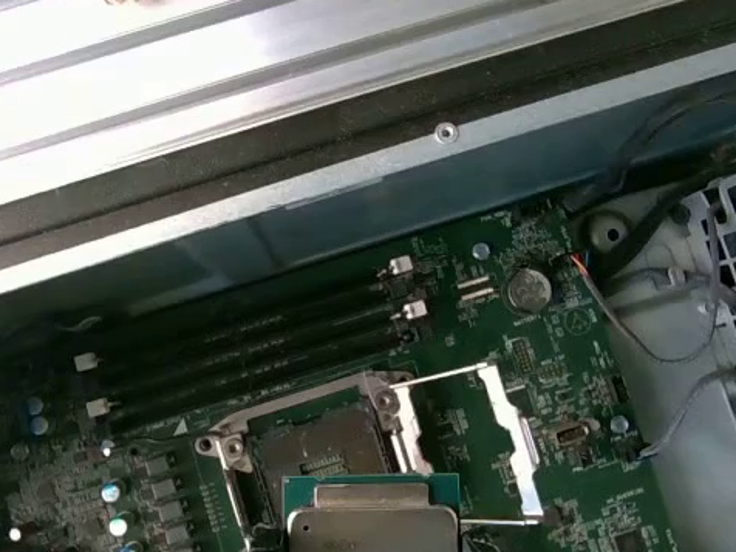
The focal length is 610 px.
Depth estimate for the spot at (x=93, y=160), please.
A: 29.9 centimetres
B: 42.7 centimetres
A
Which of these is closer to the viewer: the spot at (x=487, y=480) or the spot at (x=350, y=5)?
A: the spot at (x=487, y=480)
B: the spot at (x=350, y=5)
A
Say how far the spot at (x=611, y=449) is from the spot at (x=685, y=331).
A: 15.4 centimetres
B: 32.7 centimetres
C: 7.3 centimetres
C
Estimate, in the real 3D scene, the distance from the spot at (x=487, y=480) to the spot at (x=228, y=221).
A: 33.5 centimetres
B: 19.4 centimetres
B
Which one is farther, camera-wise: the spot at (x=228, y=221) or the spot at (x=611, y=449)?
A: the spot at (x=228, y=221)
B: the spot at (x=611, y=449)
B
How far is the spot at (x=524, y=22) away from the spot at (x=93, y=160)?
A: 22.7 centimetres
B: 14.9 centimetres
A
What is the depth value of the spot at (x=524, y=22)?
A: 31.9 centimetres
B: 8.2 centimetres
C: 20.3 centimetres
D: 12.9 centimetres
A
